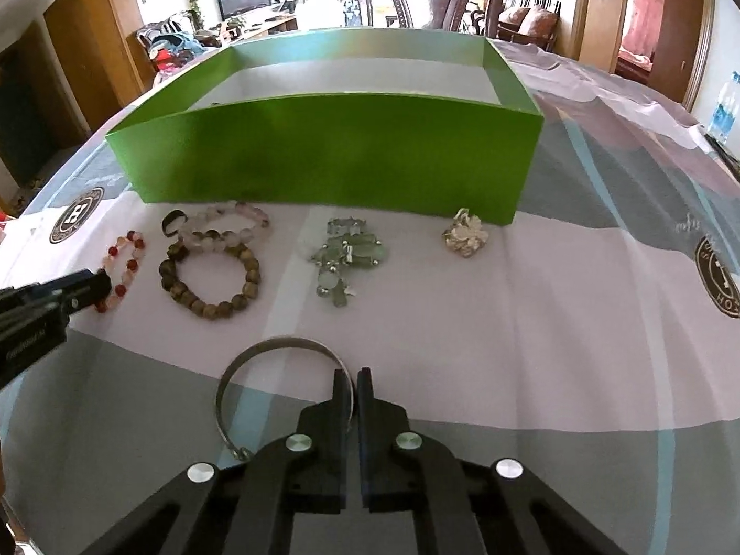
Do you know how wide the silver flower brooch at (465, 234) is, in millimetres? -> Around 21 millimetres.
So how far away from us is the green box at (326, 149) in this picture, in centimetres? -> Around 15.6 centimetres.
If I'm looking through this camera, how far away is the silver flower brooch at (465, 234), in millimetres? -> Around 163 millimetres.
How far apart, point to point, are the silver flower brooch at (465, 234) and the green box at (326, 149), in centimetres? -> Around 8.6 centimetres.
